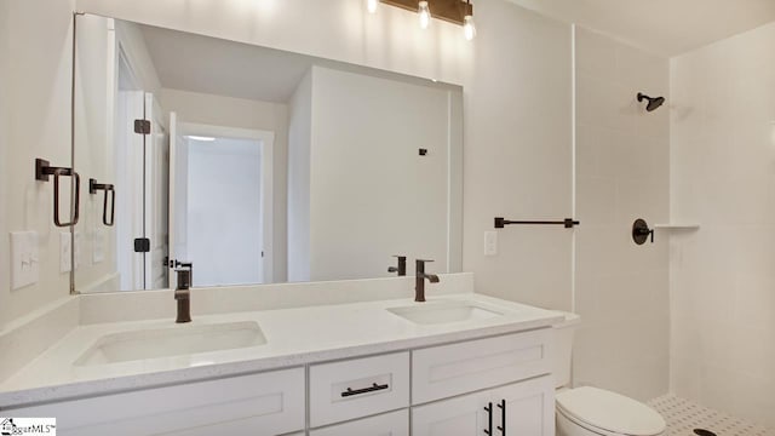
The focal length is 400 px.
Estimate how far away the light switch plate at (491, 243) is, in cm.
201.2
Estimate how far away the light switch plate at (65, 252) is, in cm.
117.6
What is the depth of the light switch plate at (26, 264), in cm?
90.0
